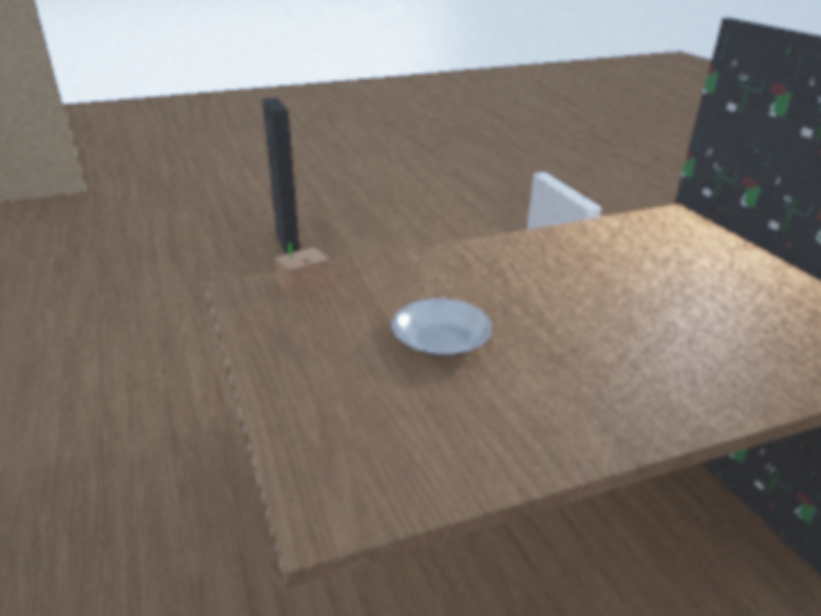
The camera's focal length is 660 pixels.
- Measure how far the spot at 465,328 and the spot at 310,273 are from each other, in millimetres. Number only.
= 320
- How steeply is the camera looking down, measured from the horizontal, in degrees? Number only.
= 32
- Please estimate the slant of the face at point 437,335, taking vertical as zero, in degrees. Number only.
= 89
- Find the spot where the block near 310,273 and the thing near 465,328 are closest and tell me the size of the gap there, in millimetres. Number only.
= 193
